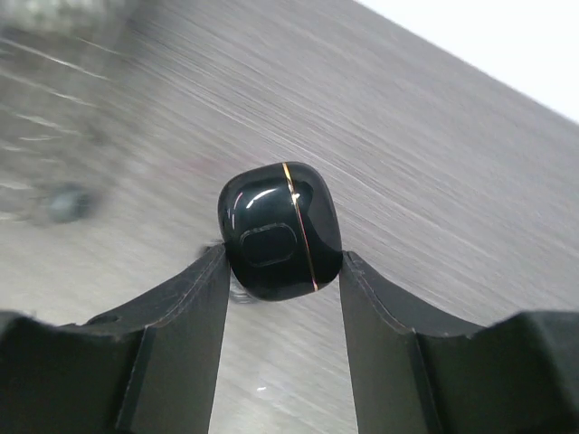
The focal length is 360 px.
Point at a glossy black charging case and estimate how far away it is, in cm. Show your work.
Position in the image: (280, 230)
Endpoints: (263, 167), (298, 296)
Span in the image = sqrt((298 - 263)^2 + (296 - 167)^2) = 134 px
Real span ≈ 5.1 cm
Distance = focal length * real span / span in the image = 360 * 5.1 / 134 = 13.7 cm
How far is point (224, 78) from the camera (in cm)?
37.7
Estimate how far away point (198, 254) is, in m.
0.325
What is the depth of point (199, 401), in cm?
9.6
